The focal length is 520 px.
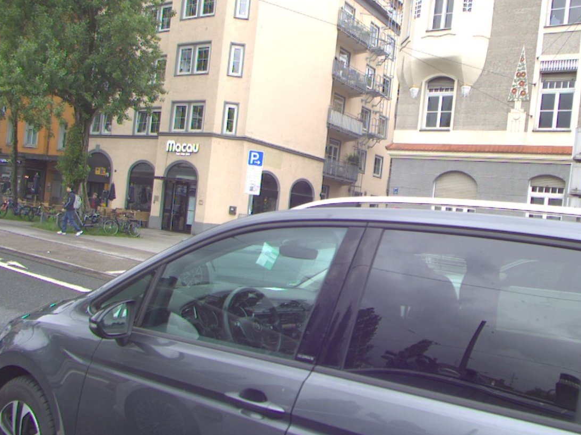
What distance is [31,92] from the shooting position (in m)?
19.5

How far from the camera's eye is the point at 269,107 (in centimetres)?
2885

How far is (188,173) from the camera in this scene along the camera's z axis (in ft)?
94.9

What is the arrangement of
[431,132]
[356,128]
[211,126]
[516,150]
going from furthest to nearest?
[356,128], [211,126], [431,132], [516,150]

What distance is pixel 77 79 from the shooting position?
20.9m

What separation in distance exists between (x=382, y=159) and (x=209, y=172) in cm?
1758

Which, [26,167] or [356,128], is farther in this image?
[26,167]

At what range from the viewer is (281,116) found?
29.7 meters

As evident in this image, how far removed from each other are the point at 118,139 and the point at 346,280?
3362cm

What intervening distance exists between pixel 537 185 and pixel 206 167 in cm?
1653

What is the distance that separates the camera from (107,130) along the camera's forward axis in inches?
1514

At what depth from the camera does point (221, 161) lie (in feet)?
92.2

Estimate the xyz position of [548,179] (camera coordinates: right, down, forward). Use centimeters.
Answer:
(949, -137, 1826)

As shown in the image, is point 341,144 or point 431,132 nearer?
point 431,132

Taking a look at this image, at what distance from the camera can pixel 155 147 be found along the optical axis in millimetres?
32291

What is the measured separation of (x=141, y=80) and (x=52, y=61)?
297cm

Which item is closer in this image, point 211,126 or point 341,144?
point 211,126

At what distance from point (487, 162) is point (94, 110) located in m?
16.0

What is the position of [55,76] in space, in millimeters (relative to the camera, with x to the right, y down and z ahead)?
(-8216, -4804, 19959)

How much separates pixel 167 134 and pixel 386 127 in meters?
18.3

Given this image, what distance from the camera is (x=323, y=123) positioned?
1293 inches

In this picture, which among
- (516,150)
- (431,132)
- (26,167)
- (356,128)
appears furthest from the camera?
(26,167)

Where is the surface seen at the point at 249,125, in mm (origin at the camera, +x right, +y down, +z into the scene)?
(-2025, -4568, 27867)
